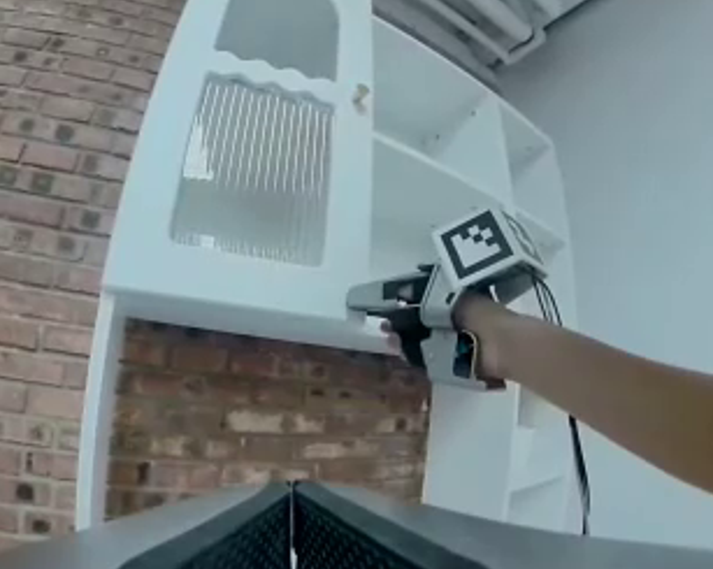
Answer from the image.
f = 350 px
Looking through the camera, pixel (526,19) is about 121 cm away.
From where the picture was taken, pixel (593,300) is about 110 cm away.
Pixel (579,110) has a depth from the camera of 125 cm.
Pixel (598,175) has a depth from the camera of 116 cm.
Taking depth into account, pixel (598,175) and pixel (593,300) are 45 cm apart.
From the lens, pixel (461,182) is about 69 cm away.
